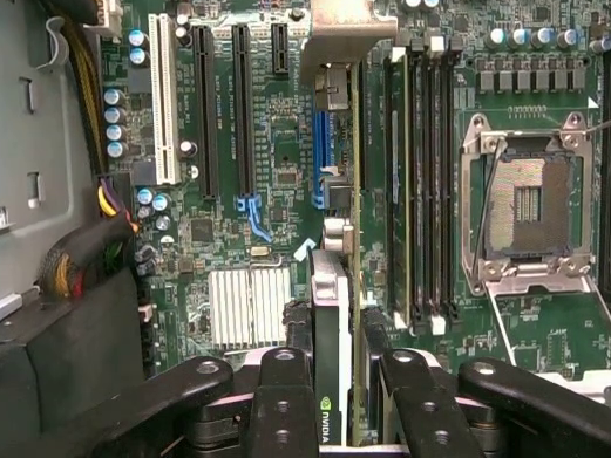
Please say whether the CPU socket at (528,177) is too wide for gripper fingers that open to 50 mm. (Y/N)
Y
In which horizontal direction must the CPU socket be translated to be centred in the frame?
left
